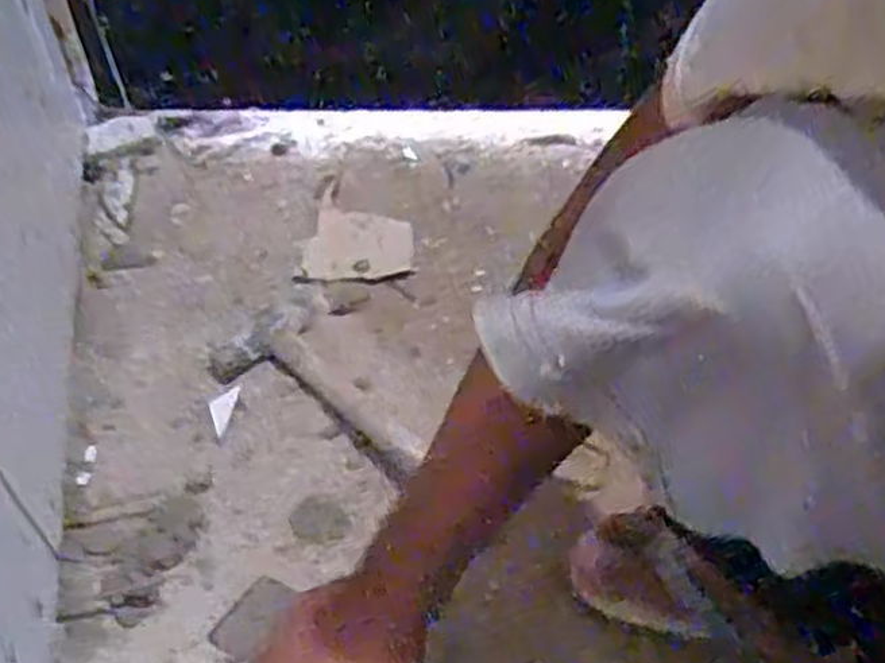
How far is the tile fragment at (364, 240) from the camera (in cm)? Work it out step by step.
Endpoints: (300, 247), (414, 246)
Actual size ≈ 10.4 cm
Size in the image = √((414 − 300)² + (247 − 246)²) = 114 px
Focal length ≈ 980 px
Depth = focal length × actual size ÷ size in the image = 980 × 10.4 ÷ 114 = 89.4 cm
